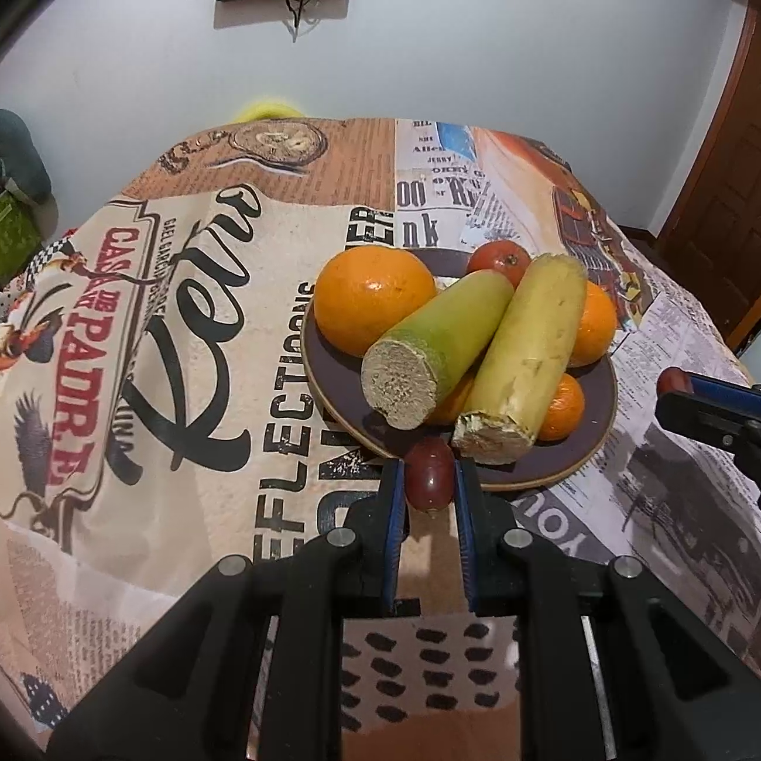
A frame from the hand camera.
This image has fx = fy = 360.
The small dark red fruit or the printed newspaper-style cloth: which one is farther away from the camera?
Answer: printed newspaper-style cloth
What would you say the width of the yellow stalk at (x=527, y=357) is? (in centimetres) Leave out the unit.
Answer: 3.4
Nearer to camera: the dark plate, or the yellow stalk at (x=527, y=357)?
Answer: yellow stalk
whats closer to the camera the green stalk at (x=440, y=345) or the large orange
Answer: green stalk
